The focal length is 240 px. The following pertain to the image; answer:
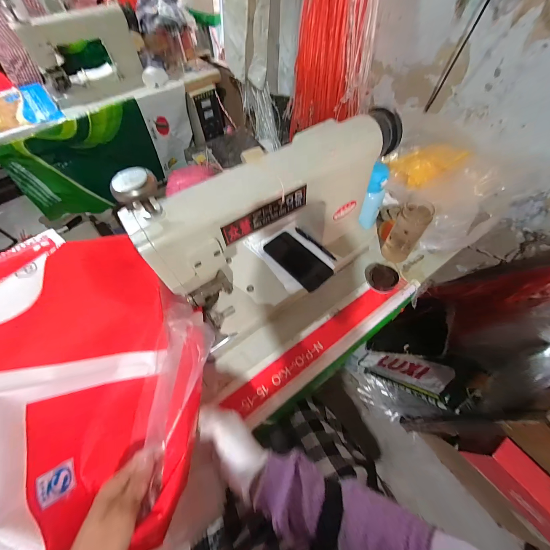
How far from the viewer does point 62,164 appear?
1.162m

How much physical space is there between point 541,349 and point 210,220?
0.723 meters

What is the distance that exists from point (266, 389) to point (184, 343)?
186 mm

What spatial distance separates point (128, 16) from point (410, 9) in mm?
1193

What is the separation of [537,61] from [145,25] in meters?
1.566

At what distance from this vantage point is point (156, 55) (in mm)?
1186

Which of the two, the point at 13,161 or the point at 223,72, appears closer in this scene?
the point at 13,161

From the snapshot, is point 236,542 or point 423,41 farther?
point 423,41

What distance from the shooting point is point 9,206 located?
1626 millimetres

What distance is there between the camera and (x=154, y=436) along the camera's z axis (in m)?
0.295

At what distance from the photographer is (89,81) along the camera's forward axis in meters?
1.177

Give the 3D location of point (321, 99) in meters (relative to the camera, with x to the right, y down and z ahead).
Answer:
(0.163, -0.609, 0.845)

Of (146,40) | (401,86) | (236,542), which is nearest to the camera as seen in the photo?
(236,542)

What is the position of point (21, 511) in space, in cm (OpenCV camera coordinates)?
(-24.7, 23.2, 23.9)

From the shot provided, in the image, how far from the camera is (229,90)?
1597 millimetres

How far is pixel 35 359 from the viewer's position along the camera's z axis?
0.971 ft

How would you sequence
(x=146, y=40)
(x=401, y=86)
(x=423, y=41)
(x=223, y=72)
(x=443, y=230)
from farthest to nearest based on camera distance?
(x=223, y=72) > (x=146, y=40) > (x=401, y=86) > (x=423, y=41) > (x=443, y=230)

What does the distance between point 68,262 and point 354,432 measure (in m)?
1.086

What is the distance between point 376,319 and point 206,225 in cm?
39.3

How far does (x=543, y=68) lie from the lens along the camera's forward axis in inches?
20.92

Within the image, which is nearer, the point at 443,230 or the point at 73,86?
the point at 443,230

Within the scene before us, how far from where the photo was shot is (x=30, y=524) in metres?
0.240

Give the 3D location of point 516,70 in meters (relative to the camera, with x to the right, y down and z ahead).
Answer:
(0.570, -0.482, 0.566)
